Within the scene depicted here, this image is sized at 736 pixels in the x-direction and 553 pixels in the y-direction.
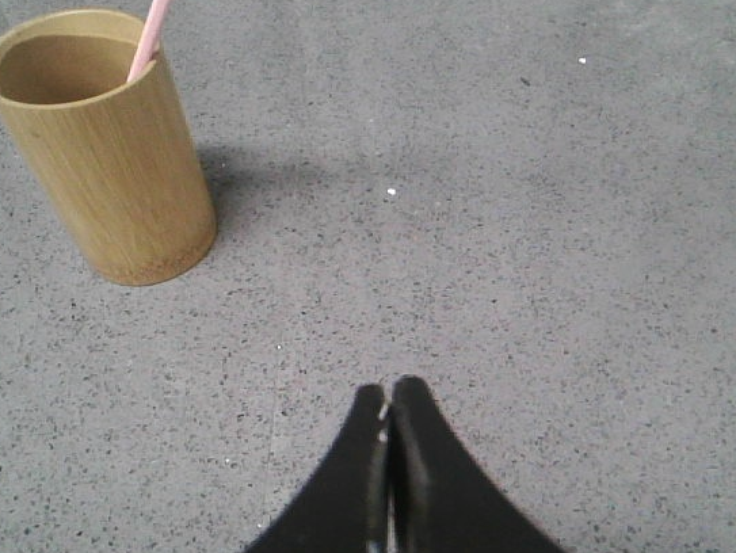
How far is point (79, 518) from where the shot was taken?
0.313 metres

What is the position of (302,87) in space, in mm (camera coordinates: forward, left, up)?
(501, 49, 143)

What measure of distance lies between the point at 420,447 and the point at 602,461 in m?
0.261

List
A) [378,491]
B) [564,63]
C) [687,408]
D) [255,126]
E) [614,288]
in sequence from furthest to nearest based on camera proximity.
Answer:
[564,63]
[255,126]
[614,288]
[687,408]
[378,491]

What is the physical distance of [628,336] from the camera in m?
0.361

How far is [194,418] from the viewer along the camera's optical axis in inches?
13.38

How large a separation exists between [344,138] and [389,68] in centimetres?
8.8

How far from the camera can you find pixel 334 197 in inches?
16.99

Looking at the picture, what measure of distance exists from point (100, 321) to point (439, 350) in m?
0.187

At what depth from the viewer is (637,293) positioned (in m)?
0.378

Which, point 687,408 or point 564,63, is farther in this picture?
point 564,63

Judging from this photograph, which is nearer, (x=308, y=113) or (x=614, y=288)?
(x=614, y=288)

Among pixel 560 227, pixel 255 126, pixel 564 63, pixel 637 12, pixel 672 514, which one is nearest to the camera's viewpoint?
pixel 672 514

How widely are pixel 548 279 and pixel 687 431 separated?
0.107 metres

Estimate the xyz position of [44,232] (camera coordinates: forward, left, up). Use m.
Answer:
(0.418, 0.199, 0.027)

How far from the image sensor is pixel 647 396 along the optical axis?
0.339m

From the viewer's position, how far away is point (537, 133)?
0.464m

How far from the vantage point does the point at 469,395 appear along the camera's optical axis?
343 mm

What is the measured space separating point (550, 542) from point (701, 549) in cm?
27.5

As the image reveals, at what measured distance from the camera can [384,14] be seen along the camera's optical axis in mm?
559

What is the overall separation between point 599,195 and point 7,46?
34.2 centimetres

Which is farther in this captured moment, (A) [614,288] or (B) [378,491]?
(A) [614,288]

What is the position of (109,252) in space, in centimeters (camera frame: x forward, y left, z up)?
(36.3, 13.9, 1.3)
